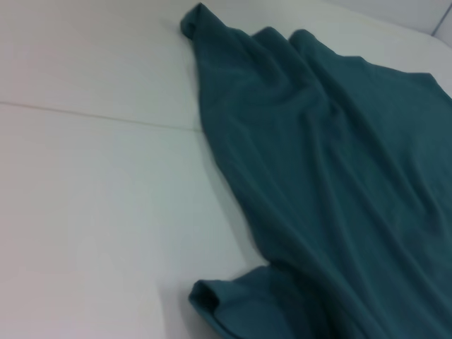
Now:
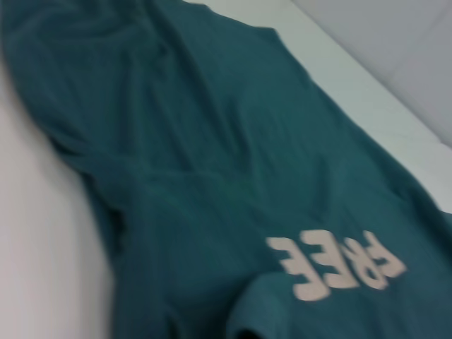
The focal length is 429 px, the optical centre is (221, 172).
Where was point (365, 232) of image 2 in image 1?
out of view
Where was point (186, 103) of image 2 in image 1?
[364, 162]
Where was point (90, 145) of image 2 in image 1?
[301, 211]
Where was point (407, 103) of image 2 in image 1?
out of view
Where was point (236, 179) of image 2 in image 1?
[428, 241]
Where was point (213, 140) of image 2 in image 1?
[397, 199]
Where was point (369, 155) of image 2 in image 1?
out of view
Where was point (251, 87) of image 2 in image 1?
[420, 139]
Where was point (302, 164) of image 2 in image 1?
out of view
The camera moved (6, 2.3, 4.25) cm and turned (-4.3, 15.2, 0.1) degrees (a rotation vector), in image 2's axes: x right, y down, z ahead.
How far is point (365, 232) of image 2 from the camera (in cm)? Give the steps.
Same point in image 1: out of view, so can't triangulate
Estimated depth: about 40.8 cm
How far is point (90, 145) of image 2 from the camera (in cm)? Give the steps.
Same point in image 1: (301, 211)
Lens distortion: small
Without the rotation = (301, 211) rotated by (4.3, -15.2, -0.1) degrees = (186, 178)
Shift in x = 186 - 90 = 96 px
Pixels from centre = 186 - 221 = -35 px
Depth = (focal length * move right - pixels from centre * move ahead) / shift = (429 * 6 - (-35) * 4.25) / 96 = (2574 - (-148.75)) / 96 = 2722.75 / 96 = 28.4 cm
